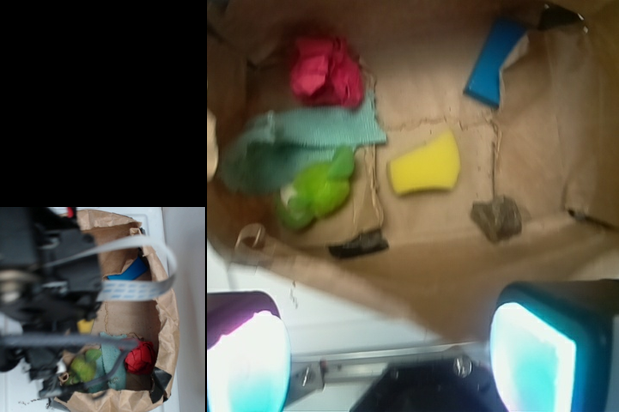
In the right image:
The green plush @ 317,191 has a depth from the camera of 21.0 cm.
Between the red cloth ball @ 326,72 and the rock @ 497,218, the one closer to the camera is the red cloth ball.
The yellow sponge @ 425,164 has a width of 3.5 cm.
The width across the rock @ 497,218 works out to 3.5 cm.
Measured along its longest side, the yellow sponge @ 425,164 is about 5.8 cm.
